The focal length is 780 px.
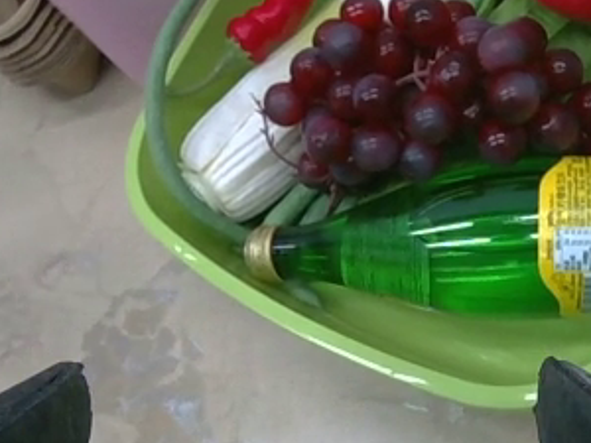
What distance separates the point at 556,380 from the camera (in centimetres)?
13.4

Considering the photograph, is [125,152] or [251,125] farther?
[125,152]

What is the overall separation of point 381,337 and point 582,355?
0.092 metres

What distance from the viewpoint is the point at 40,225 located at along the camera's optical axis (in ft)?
1.732

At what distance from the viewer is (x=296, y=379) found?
1.296 feet

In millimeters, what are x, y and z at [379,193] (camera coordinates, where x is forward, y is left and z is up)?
(363, -39, 12)

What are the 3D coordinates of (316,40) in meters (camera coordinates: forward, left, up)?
(0.355, -0.009, 0.081)

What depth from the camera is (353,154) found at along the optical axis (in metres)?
0.335

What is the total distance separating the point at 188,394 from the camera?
0.420 metres

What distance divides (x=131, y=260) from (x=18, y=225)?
109mm

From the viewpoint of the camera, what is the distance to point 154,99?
14.98 inches

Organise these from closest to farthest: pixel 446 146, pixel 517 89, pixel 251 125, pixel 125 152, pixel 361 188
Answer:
pixel 517 89, pixel 446 146, pixel 361 188, pixel 251 125, pixel 125 152

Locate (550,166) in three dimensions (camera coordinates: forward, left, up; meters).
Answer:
(0.312, -0.103, 0.022)

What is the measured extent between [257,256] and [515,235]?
127 millimetres

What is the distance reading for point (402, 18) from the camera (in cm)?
34.0

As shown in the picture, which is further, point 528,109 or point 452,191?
point 452,191

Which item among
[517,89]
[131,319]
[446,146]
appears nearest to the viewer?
[517,89]

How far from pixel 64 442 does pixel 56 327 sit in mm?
367

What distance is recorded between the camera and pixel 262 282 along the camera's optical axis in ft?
1.263

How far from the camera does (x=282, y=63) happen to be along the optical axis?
1.330 feet

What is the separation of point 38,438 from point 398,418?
0.265 meters

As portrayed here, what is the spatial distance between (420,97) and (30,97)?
37.3 centimetres

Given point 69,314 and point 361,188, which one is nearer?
point 361,188
